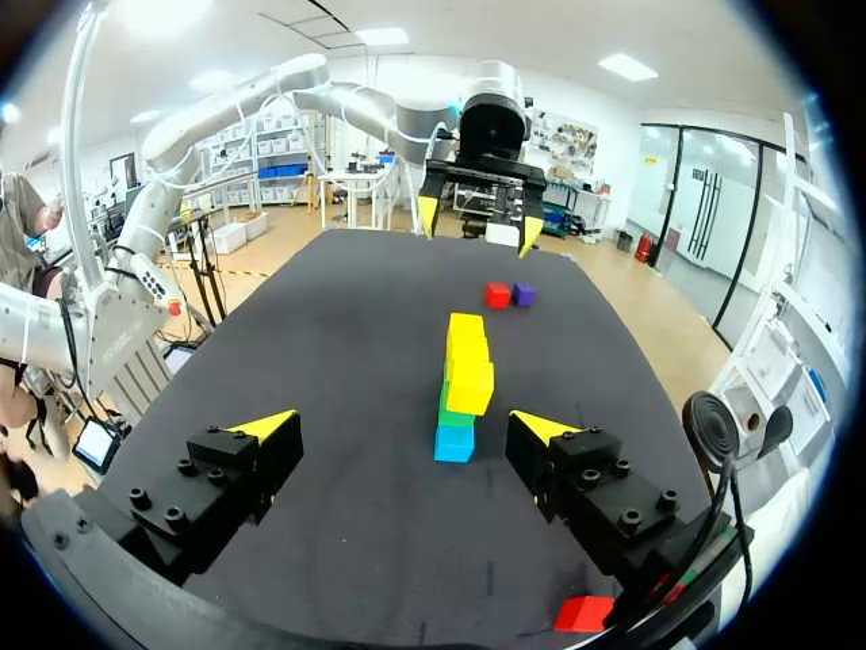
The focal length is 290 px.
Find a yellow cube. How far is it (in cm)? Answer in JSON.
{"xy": [470, 389], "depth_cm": 19.4}
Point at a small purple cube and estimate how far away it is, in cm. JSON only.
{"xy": [524, 294], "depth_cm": 45.0}
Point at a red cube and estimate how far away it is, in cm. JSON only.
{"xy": [497, 294], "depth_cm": 43.8}
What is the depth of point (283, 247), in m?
2.63
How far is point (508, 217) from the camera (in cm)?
251.3
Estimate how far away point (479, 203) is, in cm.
354.2
